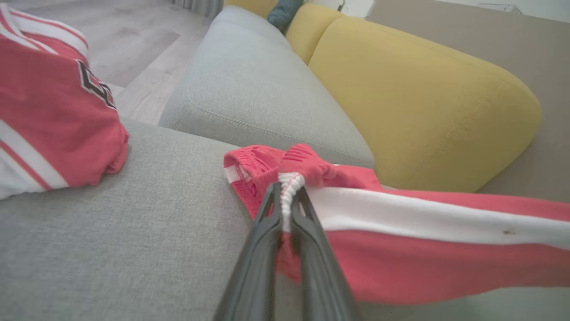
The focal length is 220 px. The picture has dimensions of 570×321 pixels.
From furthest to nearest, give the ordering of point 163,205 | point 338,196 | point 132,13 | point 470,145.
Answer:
point 132,13, point 470,145, point 163,205, point 338,196

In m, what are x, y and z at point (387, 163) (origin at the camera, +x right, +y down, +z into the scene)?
(0.305, -0.020, 0.644)

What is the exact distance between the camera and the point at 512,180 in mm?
595

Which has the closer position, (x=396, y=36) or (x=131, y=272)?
(x=131, y=272)

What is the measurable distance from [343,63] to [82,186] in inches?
42.50

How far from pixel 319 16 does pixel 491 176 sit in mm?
1402

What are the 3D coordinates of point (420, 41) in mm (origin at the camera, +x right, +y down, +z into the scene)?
(447, -425, 700)

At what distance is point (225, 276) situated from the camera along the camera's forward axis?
0.534 feet

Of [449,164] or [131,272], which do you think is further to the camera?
[449,164]

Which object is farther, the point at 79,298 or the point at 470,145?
the point at 470,145

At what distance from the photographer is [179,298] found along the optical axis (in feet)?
0.460

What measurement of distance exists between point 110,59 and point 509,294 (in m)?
1.621

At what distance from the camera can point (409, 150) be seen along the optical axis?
1.948ft

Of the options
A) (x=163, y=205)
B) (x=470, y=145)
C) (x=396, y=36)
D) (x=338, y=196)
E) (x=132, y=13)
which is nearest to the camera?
(x=338, y=196)

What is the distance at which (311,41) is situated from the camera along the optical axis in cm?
143.3

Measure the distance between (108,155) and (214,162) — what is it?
0.107 metres

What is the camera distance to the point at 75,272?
0.417ft

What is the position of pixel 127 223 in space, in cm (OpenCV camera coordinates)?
(-12.1, 4.1, 16.3)

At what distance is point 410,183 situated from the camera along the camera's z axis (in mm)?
603

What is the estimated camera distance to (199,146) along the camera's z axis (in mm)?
279

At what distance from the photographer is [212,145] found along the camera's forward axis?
0.964 feet

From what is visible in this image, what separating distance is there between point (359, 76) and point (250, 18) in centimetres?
122.0

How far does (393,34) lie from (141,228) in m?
1.004
